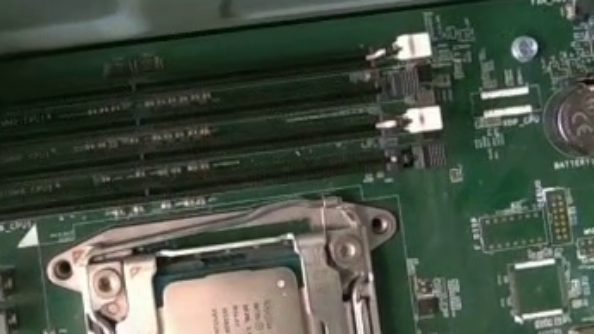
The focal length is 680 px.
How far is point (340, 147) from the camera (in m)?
0.201
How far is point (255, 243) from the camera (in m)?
0.194
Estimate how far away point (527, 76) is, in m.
0.207
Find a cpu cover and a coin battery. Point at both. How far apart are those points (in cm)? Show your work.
Cpu cover: pixel (353, 295), depth: about 19.5 cm
Coin battery: pixel (579, 119), depth: about 20.1 cm
Gap in the image plane: about 8.5 cm
Depth gap = 20.1 - 19.5 = 0.6 cm
Straight-line distance = sqrt(gap in the image plane^2 + depth gap^2) = sqrt(8.5^2 + 0.6^2) = 8.5 cm
